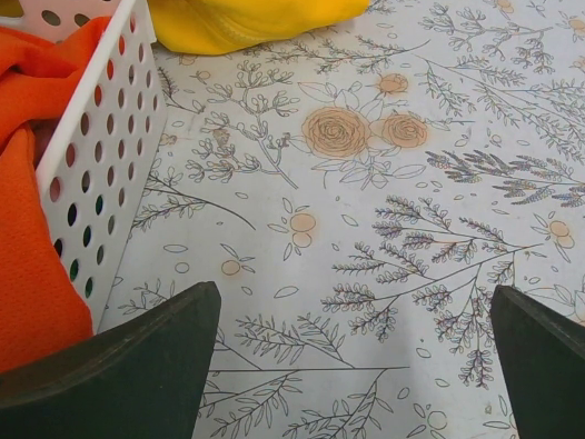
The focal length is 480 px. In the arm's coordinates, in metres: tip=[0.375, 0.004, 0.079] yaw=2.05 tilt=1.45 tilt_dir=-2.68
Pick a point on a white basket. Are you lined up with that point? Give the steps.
White basket: at (92, 171)
Where the gripper would land if it went straight down: (341, 365)
Error right in the picture ≈ -0.101 m
Error up in the picture ≈ 0.053 m
Picture right, in the arm's axes = (cos(yaw), sin(yaw)) = (cos(2.05), sin(2.05)) = (-0.461, 0.887)
Picture up, in the arm's axes = (-sin(yaw), cos(yaw)) = (-0.887, -0.461)
Move = error right * picture right + error up * picture up = -0.101 * (-0.461, 0.887) + 0.053 * (-0.887, -0.461) = (0.000, -0.114) m
Target = tip + move = (0.375, 0.004) + (0.000, -0.114) = (0.375, -0.110) m
Distance to move = sqrt(0.000^2 + (-0.114)^2) = 0.114 m
Lined up (within 0.02 m)? 0.114 >= 0.02, so no
